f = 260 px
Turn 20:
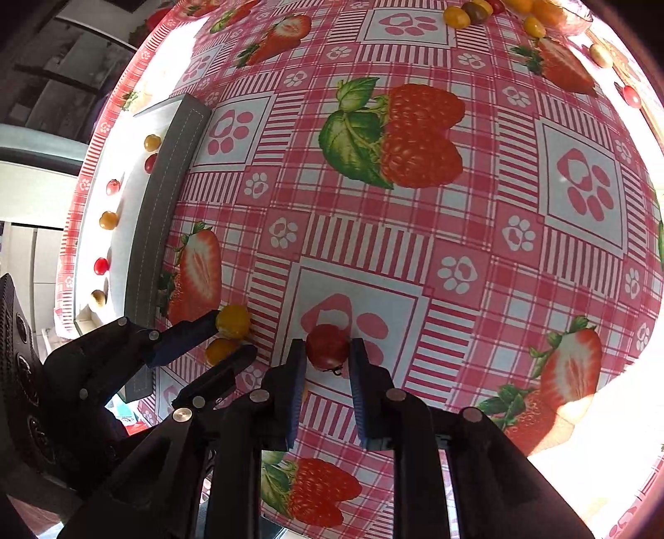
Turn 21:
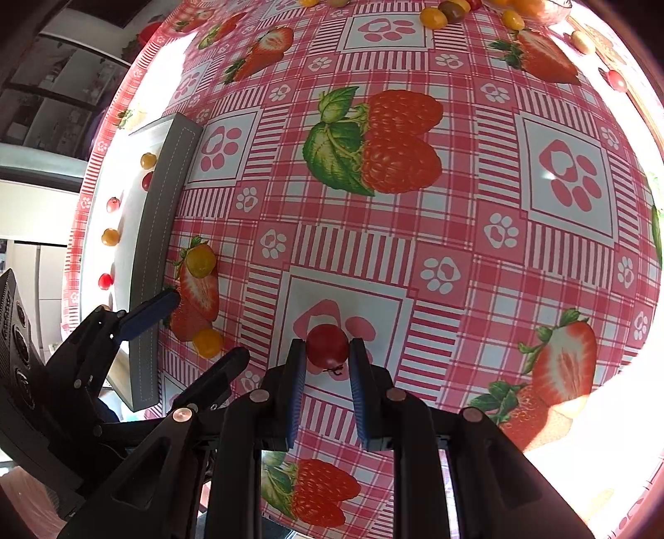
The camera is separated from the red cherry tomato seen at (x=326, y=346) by eleven centimetres.
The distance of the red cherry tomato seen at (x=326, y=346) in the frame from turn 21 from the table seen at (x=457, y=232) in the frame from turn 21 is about eight centimetres.
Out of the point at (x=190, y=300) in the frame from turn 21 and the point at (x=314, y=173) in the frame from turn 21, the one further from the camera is the point at (x=190, y=300) in the frame from turn 21.
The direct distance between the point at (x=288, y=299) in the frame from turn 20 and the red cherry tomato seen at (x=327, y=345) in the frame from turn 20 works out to four centimetres.
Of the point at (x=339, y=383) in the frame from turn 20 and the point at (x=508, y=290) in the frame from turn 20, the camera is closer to the point at (x=508, y=290) in the frame from turn 20.
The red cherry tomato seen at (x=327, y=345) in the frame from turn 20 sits eleven centimetres from the camera.
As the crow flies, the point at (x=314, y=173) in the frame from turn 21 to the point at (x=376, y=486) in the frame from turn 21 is twenty centimetres.
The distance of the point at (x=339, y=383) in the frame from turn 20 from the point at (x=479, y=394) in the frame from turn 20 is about eight centimetres.
